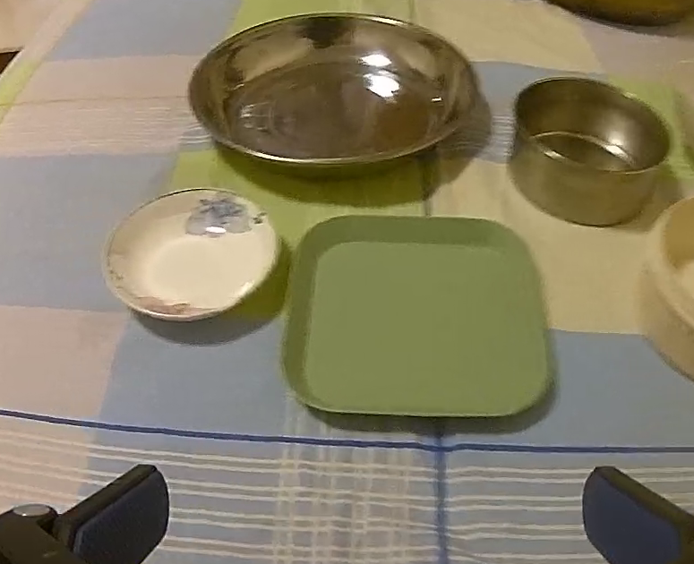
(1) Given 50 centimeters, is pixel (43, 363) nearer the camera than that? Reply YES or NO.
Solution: YES
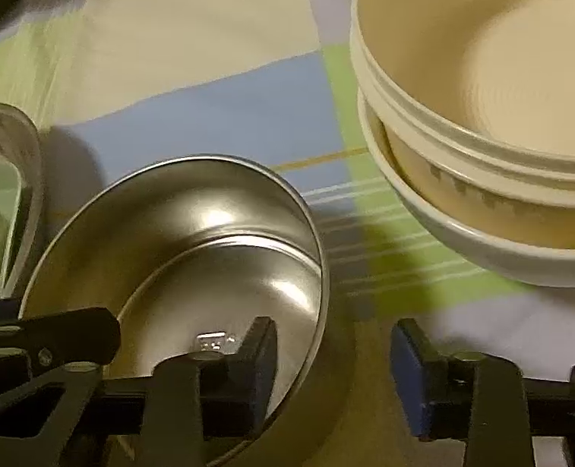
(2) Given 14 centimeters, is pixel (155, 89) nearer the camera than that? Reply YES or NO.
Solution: NO
